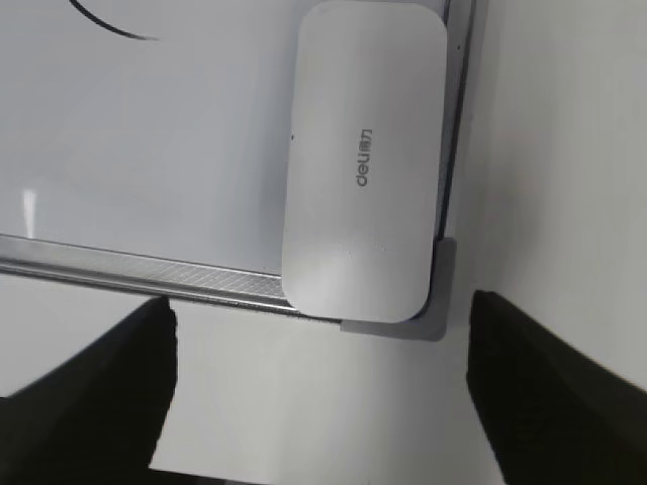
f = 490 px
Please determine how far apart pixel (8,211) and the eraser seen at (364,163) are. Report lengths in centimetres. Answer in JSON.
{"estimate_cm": 17.5}
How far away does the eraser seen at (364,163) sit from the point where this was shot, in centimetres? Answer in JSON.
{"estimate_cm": 22.3}
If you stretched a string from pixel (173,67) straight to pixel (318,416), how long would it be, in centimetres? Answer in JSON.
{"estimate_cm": 18.4}
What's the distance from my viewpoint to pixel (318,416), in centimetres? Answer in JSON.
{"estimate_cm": 24.3}
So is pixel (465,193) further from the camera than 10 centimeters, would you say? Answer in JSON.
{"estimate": true}
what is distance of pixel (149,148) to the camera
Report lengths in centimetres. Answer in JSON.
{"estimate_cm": 24.1}
